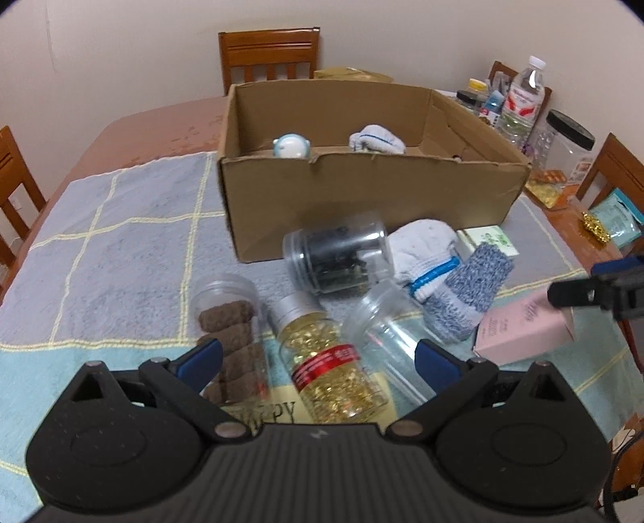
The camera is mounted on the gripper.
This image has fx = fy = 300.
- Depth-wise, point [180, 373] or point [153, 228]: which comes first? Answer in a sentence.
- Checking point [180, 373] against point [153, 228], the one with less depth is point [180, 373].
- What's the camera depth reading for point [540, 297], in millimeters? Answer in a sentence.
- The range from the camera to point [540, 297] is 174 millimeters.
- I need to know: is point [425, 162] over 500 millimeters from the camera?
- no
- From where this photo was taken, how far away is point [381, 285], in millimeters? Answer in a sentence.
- Point [381, 285] is at a depth of 197 millimeters.
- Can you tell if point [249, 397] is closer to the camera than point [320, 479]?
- no
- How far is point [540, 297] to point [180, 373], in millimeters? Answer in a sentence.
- The direct distance between point [540, 297] and point [180, 373] works out to 226 millimeters.
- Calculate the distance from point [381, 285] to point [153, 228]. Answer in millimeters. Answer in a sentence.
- A string stretched from point [381, 285] to point [153, 228] would measure 246 millimeters.
